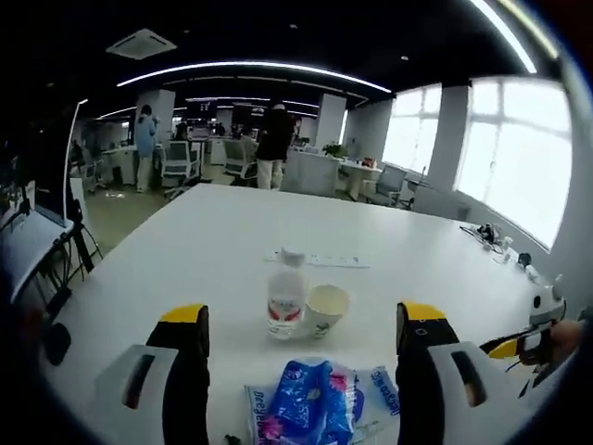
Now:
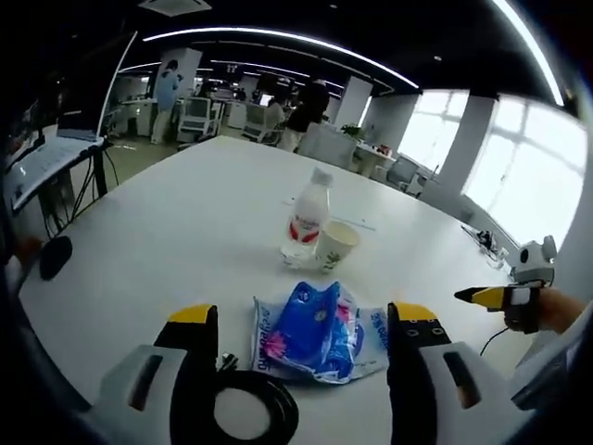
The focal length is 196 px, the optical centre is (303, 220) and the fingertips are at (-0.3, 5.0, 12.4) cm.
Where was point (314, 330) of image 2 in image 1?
[309, 409]
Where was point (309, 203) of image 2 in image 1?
[282, 287]
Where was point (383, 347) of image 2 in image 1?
[386, 405]
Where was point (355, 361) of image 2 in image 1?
[355, 427]
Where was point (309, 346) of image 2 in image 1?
[306, 424]
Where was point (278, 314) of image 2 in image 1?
[271, 396]
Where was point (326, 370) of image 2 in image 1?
[325, 443]
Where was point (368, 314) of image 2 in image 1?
[368, 375]
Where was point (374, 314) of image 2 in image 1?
[375, 373]
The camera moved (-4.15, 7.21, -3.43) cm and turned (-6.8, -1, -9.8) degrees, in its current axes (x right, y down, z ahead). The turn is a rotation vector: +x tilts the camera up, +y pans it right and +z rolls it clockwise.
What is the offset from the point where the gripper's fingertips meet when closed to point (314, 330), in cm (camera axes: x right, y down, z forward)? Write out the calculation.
Match in image 1: (309, 409)
Lens distortion: too large to triangulate
Depth: about 21.5 cm
Right of the camera: about 1.4 cm
Down from the camera: about 13.6 cm
Offset = (right, down, depth) - fingertips = (1.4, 13.6, 21.5) - (-0.3, 5.0, 12.4) = (1.7, 8.6, 9.1) cm
Would the fingertips close on that exact spot? no
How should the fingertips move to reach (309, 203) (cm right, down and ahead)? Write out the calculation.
Match in image 1: (282, 287)
Lens distortion: small
Without the rotation = (282, 287) rotated by (6.8, 1, 9.8) degrees = (277, 258)
Shift in y = 258 - 203 = 55 px
Pixels from centre = 258 - 220 = 38 px
Depth = (focal length * move down - pixels from centre * move ahead) / shift = (196 * 7.21 - 38 * (-3.43)) / 55 = (1413.16 - (-130.34)) / 55 = 1543.5 / 55 = 28.1 cm
Right of the camera: about 1.0 cm
Down from the camera: about -2.5 cm
Offset = (right, down, depth) - fingertips = (1.0, -2.5, 28.1) - (-0.3, 5.0, 12.4) = (1.3, -7.5, 15.7) cm
Would the fingertips close on that exact spot? no
